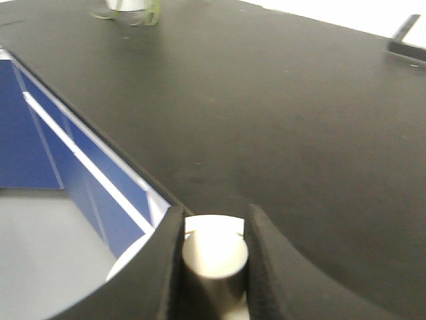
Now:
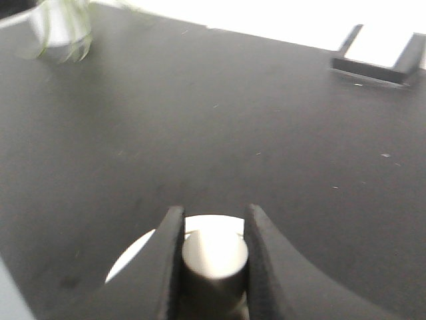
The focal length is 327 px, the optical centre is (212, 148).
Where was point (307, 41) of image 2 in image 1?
[362, 27]
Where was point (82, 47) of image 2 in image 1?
[151, 13]
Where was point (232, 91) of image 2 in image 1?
[299, 61]
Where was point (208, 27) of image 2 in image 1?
[264, 8]
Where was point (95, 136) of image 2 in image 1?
[184, 85]
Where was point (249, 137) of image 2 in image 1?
[323, 96]
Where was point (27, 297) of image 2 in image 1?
[165, 188]
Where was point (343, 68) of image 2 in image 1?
[398, 51]
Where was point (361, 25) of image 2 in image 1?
[418, 15]
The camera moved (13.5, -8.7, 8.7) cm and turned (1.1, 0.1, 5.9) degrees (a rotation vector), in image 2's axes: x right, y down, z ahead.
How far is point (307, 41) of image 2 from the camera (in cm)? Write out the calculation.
Same point in image 1: (362, 27)
Lens distortion: small
Without the rotation = (362, 27) rotated by (-1.1, -0.1, -5.9) degrees = (347, 20)
Shift in x = 347 - 307 = 40 px
Pixels from centre = 347 - 212 = 135 px
Depth = (focal length · move right - pixels from centre · move ahead) / shift = (327 · 13.5 - 135 · 8.7) / 40 = (4414.5 - 1174.5) / 40 = 3240 / 40 = 81.0 cm
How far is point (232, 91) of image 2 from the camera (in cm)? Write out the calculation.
Same point in image 1: (299, 61)
Lens distortion: small
Without the rotation = (299, 61) rotated by (-1.1, -0.1, -5.9) degrees = (289, 59)
Shift in x = 289 - 232 = 57 px
Pixels from centre = 289 - 212 = 77 px
Depth = (focal length · move right - pixels from centre · move ahead) / shift = (327 · 13.5 - 77 · 8.7) / 57 = (4414.5 - 669.9) / 57 = 3744.6 / 57 = 65.7 cm
